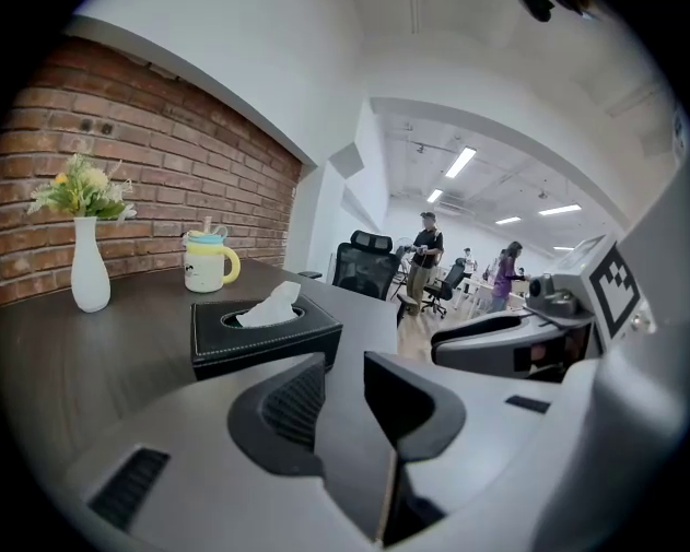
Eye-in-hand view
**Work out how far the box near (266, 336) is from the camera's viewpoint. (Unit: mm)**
184 millimetres.

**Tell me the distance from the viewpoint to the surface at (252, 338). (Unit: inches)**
6.8 inches.

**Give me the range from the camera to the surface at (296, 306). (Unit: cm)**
27.5 centimetres.

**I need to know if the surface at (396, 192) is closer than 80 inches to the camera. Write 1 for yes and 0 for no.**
0

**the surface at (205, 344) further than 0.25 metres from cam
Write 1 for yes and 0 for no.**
0

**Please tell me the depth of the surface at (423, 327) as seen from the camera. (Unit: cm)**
224.8 centimetres.

